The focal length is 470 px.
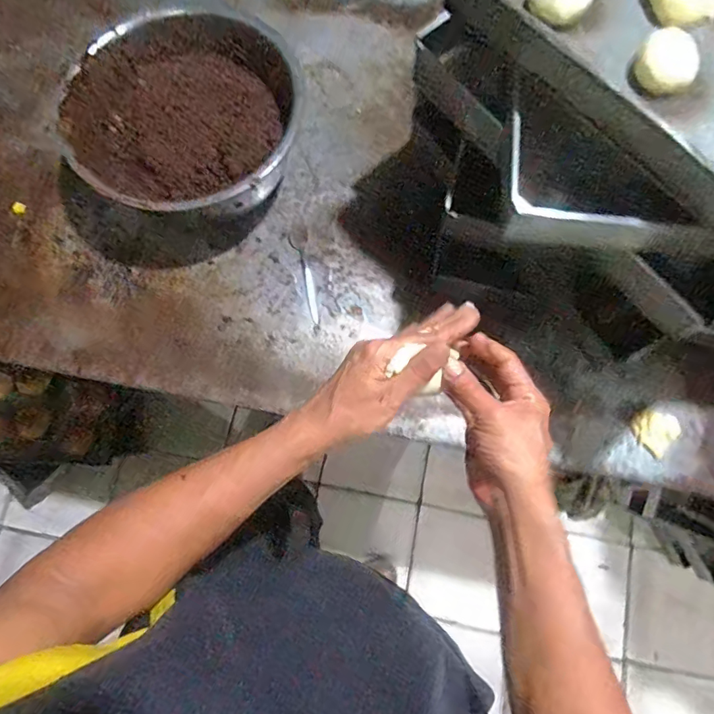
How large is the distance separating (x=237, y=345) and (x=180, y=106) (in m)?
0.38

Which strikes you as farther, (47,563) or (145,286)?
(145,286)

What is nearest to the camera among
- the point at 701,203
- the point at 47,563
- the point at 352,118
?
the point at 47,563

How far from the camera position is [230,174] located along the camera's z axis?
0.74 meters

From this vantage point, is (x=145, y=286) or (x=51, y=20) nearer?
(x=145, y=286)

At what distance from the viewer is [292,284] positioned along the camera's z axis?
74.3cm

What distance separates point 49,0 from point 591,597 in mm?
1892

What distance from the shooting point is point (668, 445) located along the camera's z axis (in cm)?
67.7

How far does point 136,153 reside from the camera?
2.421ft

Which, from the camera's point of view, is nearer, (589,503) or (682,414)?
(682,414)

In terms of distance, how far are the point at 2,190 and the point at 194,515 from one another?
744 mm

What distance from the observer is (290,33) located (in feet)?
2.76

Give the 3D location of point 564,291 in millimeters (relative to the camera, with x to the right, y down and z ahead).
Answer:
(286, -88, 671)

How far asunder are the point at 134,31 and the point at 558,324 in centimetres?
75.2

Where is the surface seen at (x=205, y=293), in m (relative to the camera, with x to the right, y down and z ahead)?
(-0.237, -0.098, 0.740)

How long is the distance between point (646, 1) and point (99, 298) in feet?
2.60

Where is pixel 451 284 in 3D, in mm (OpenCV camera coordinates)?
(138, -104, 706)

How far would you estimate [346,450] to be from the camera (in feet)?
4.47

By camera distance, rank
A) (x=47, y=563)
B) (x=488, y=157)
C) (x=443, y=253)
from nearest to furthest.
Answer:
(x=47, y=563) < (x=488, y=157) < (x=443, y=253)

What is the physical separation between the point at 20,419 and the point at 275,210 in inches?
41.51

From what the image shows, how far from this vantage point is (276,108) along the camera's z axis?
0.75 meters

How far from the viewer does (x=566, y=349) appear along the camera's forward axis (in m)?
0.69

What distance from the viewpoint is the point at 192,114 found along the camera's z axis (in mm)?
753
